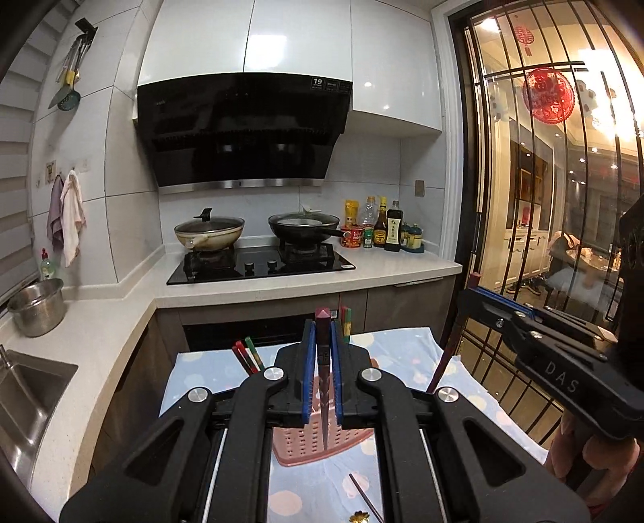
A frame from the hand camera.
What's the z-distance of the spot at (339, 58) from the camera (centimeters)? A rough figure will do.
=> 80
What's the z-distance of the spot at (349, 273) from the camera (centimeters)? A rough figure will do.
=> 96
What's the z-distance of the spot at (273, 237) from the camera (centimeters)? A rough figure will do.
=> 134
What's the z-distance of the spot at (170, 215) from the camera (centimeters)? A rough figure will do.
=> 114
